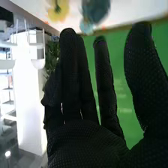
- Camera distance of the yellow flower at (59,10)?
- ~0.16 meters
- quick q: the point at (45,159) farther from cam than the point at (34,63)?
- yes
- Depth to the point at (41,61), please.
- ~2.39 meters
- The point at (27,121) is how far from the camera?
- ~2.66 meters
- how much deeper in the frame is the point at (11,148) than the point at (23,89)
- ~0.48 meters
